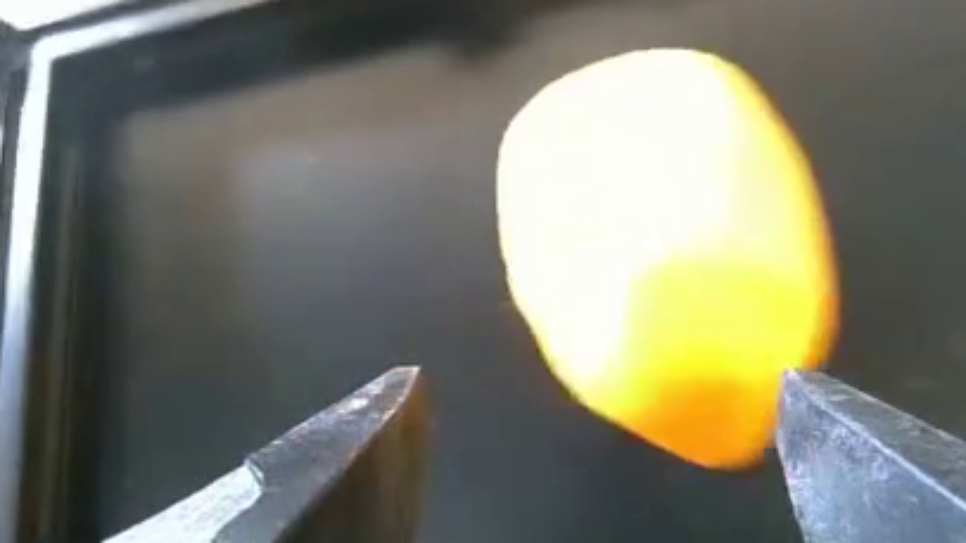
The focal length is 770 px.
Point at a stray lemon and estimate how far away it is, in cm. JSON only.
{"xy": [672, 250], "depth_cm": 11.3}
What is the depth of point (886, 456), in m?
0.08
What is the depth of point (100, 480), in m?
0.18
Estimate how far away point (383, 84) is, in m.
0.21
